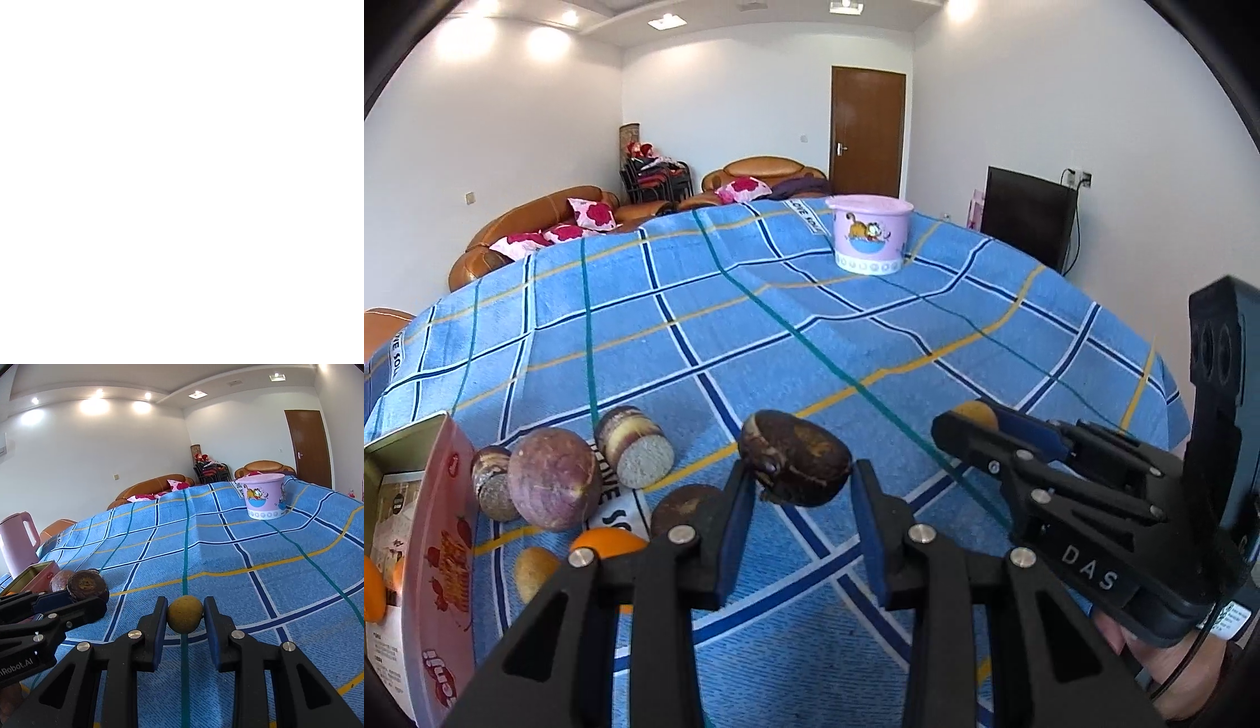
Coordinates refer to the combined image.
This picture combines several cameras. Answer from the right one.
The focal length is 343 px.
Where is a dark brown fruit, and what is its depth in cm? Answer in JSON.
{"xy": [795, 464], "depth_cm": 10.1}
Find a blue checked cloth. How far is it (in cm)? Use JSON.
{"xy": [755, 335], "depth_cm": 26.2}
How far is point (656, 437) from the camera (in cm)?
14.9
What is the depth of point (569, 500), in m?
0.11
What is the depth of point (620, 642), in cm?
9.3
